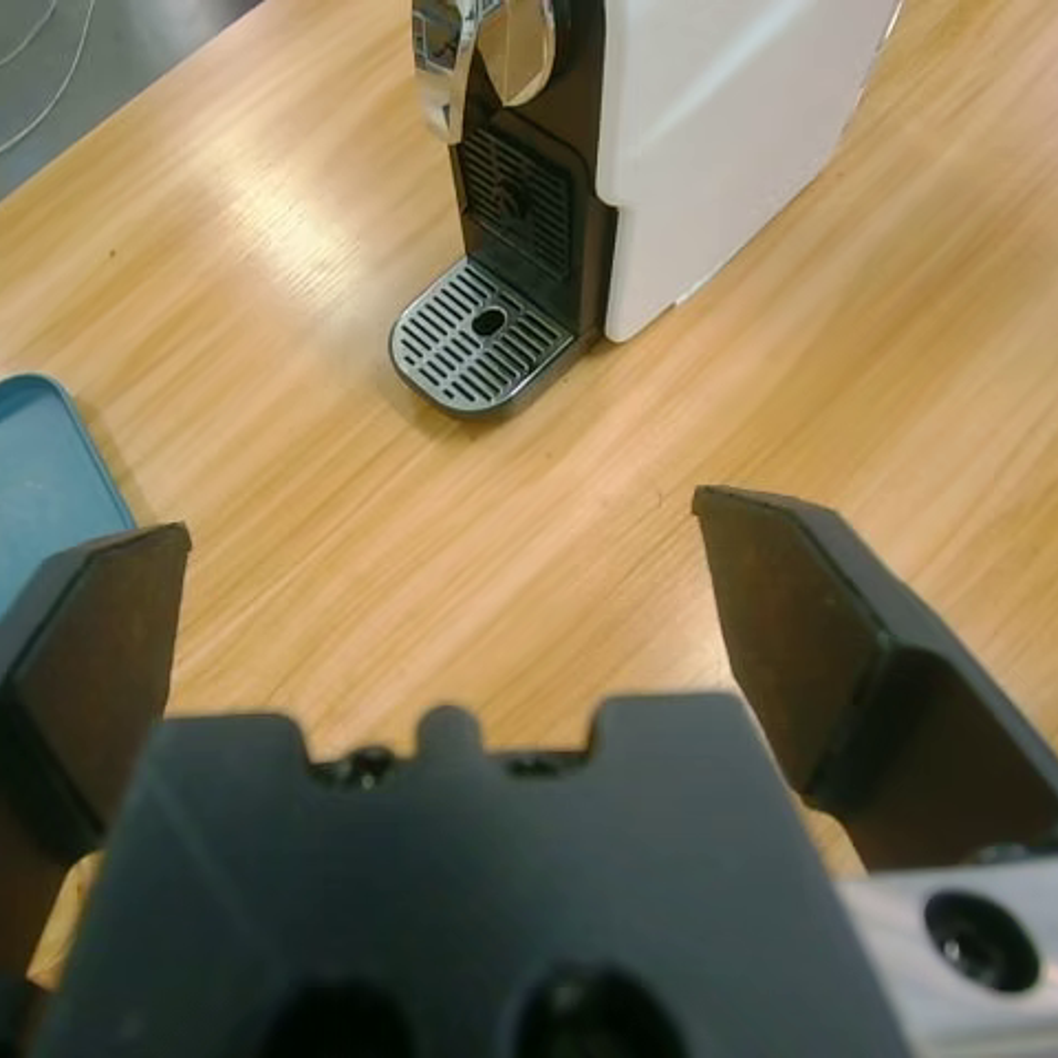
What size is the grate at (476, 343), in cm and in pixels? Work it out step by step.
Real span ≈ 7.5 cm
Edge pixels: (433, 399), (517, 292)
Apparent span = √((517 - 433)² + (399 - 292)²) = 136 px
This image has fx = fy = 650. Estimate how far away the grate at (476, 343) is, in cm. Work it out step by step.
Depth = focal length · real span / apparent span = 650 · 7.5 / 136 = 35.8 cm
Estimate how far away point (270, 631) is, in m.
0.34
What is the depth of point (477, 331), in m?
0.35
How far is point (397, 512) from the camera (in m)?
0.35
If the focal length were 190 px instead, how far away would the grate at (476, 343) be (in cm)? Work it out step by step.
Depth = focal length · real span / apparent span = 190 · 7.5 / 136 = 10.5 cm
